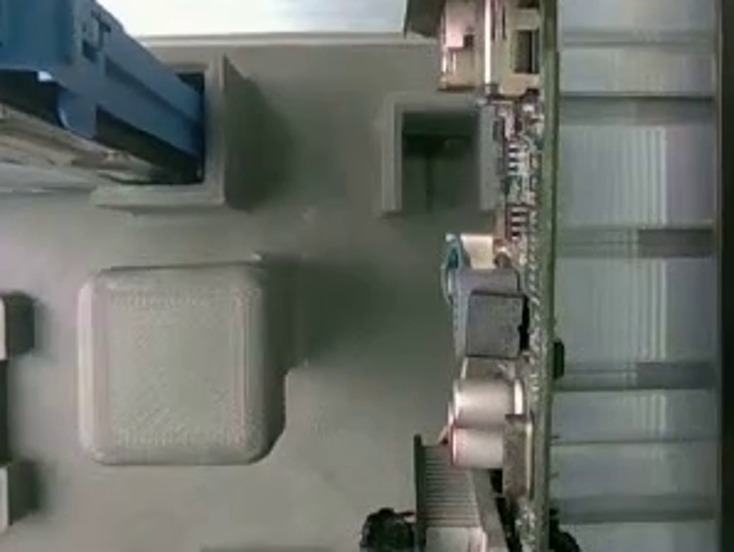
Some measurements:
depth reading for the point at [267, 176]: 28.2 centimeters
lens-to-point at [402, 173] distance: 26.3 centimeters
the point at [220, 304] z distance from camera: 14.2 centimeters
